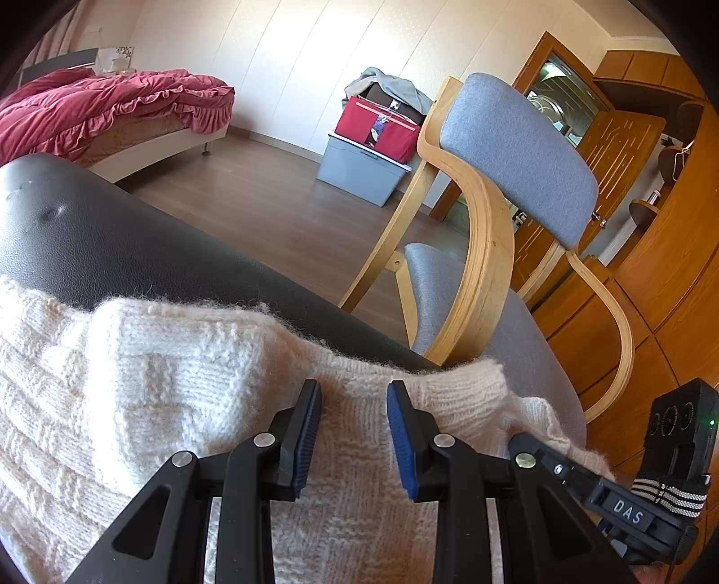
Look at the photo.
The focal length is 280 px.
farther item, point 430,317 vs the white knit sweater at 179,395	point 430,317
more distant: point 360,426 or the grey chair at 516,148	the grey chair at 516,148
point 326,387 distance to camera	12.2 cm
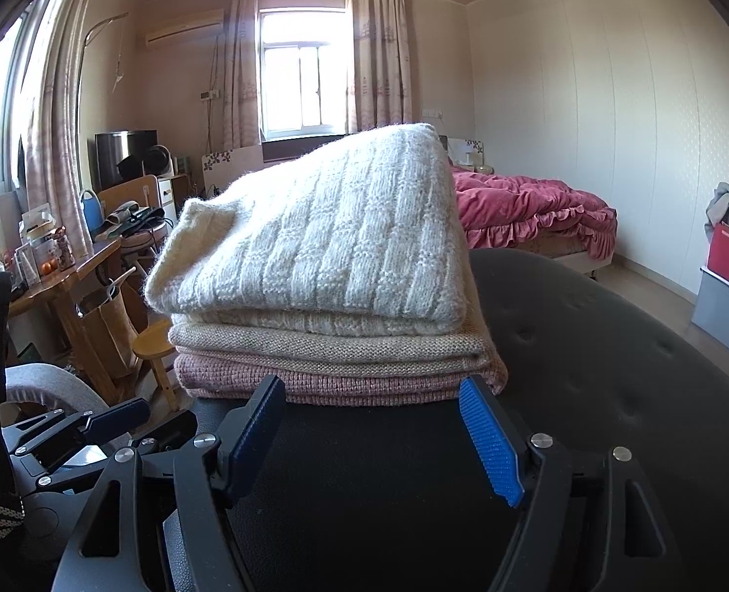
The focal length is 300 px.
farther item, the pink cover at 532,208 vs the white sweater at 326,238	the pink cover
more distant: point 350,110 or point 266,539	point 350,110
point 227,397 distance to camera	19.8 cm
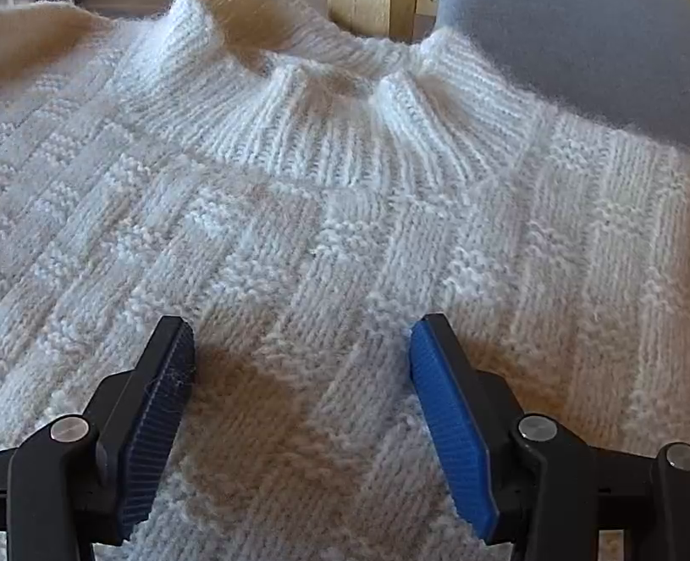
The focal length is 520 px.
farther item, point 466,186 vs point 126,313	point 466,186
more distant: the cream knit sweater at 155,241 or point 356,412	the cream knit sweater at 155,241
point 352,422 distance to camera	12.1 cm
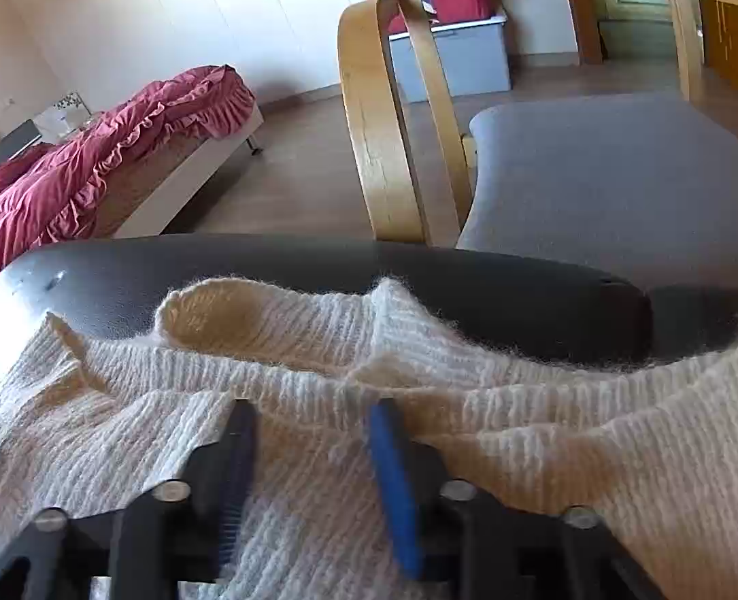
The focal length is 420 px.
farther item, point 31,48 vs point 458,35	point 31,48
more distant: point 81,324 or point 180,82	point 180,82
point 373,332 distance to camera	17.7 cm
